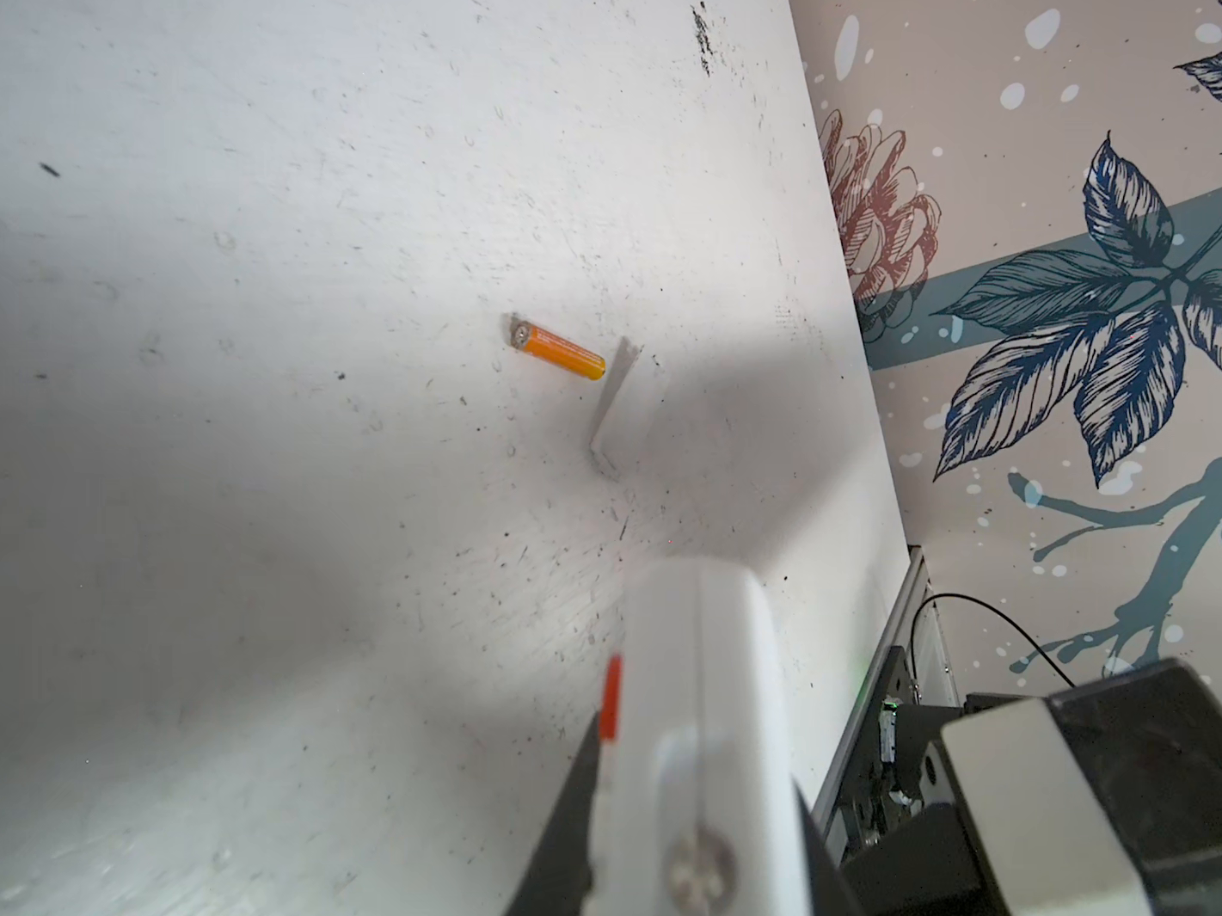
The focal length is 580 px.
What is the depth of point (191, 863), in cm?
11.8
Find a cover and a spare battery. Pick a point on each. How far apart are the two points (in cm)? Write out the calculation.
Cover: at (635, 416), depth ≈ 26.7 cm
Spare battery: at (557, 351), depth ≈ 22.4 cm
Difference in the image plane ≈ 3.7 cm
Depth difference = 26.7 - 22.4 = 4.3 cm
Total distance = sqrt(difference in the image plane^2 + depth difference^2) = sqrt(3.7^2 + 4.3^2) = 5.7 cm
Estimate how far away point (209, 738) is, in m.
0.124
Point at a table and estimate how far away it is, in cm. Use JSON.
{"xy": [166, 169], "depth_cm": 13.5}
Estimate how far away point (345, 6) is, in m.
0.183
